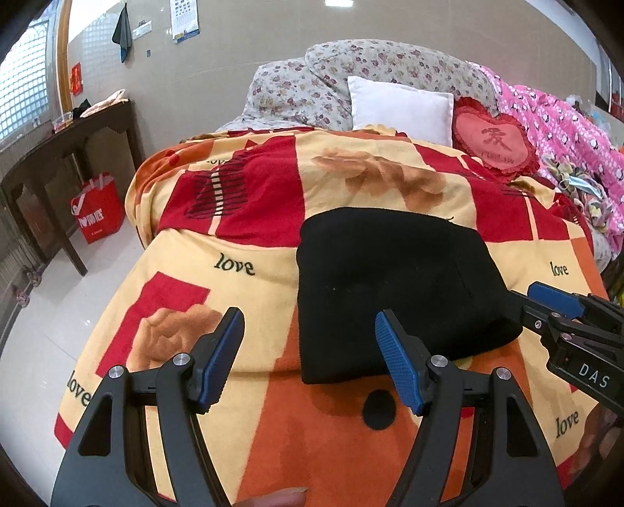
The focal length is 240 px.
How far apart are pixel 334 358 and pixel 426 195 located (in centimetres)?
25.8

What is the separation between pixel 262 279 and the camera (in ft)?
0.825

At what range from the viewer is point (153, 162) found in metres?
0.466

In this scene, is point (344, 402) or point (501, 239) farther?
point (501, 239)

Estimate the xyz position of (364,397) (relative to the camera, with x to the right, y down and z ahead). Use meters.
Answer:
(0.043, 0.111, 0.161)

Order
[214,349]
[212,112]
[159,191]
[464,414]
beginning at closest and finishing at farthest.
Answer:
[214,349]
[464,414]
[159,191]
[212,112]

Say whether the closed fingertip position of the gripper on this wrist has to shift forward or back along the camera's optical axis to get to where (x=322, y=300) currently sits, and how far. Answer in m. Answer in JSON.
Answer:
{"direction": "forward", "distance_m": 0.039}

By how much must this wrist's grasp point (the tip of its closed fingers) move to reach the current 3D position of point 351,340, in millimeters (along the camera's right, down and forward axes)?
(29, 22, 22)

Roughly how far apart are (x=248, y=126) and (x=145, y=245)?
59.2cm

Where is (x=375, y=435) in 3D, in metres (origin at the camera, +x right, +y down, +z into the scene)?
(0.050, 0.134, 0.137)

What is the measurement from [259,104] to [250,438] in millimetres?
1024

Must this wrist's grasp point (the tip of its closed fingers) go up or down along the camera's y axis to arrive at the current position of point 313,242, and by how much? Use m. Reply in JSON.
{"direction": "up", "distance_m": 0.046}

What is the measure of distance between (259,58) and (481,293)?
131.8 cm

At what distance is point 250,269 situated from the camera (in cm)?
25.9

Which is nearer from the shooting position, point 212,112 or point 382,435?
point 382,435

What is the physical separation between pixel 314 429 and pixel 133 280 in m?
0.269

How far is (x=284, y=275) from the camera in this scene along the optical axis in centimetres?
24.9

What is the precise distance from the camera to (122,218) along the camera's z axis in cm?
128.4

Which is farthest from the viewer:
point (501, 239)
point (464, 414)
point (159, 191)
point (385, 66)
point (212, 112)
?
point (212, 112)

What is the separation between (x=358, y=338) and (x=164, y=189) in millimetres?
466

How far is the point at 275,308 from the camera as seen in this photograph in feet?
0.742

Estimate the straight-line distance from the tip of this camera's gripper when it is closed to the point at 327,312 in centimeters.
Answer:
3.7

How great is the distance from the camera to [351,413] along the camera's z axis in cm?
15.2

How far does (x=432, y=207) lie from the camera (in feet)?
0.975

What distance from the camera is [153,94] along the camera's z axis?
3.323 ft

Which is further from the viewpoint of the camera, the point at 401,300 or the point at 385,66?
the point at 385,66

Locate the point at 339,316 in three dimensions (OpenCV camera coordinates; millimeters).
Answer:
(21, 42, 163)
